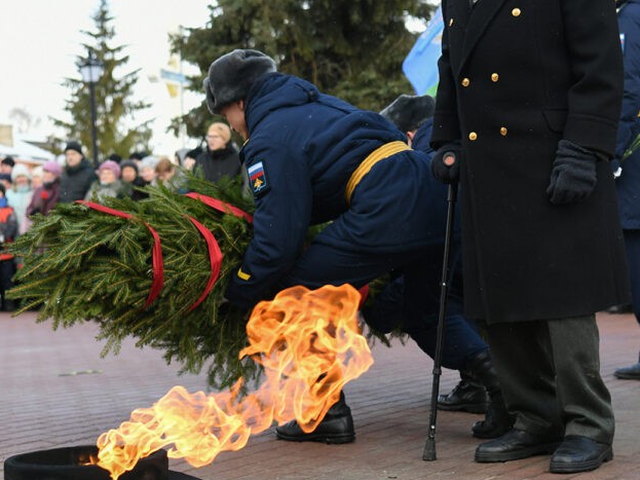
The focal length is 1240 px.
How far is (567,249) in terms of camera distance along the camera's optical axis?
4559 millimetres

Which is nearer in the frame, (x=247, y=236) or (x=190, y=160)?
(x=247, y=236)

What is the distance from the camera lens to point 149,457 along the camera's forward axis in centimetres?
310

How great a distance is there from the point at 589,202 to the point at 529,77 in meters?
0.52

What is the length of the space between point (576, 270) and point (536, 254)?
0.53 feet

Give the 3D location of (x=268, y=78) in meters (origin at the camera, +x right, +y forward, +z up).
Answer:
(-0.22, 5.29, 0.69)

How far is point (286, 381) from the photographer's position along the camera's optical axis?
4388mm

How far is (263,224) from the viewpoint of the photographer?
15.9 ft

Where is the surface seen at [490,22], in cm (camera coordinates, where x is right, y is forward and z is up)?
(65, 465, 83)

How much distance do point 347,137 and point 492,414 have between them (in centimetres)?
137

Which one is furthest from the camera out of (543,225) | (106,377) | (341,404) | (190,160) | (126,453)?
(190,160)

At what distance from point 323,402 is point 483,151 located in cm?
112

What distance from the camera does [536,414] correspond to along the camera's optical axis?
4892 mm

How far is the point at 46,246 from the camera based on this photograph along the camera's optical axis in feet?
15.4

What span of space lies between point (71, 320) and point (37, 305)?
267mm

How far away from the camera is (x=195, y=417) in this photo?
3.43 meters

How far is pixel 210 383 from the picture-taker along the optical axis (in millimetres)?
5188

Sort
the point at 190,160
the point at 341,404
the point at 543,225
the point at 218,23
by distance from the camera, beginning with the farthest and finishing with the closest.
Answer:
the point at 218,23, the point at 190,160, the point at 341,404, the point at 543,225

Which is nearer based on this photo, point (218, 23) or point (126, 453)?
point (126, 453)

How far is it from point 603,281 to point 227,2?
67.1ft

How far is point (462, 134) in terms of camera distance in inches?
189

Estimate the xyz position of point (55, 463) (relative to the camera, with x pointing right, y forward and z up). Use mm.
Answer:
(-661, 3186, -559)

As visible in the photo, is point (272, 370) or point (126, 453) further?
point (272, 370)
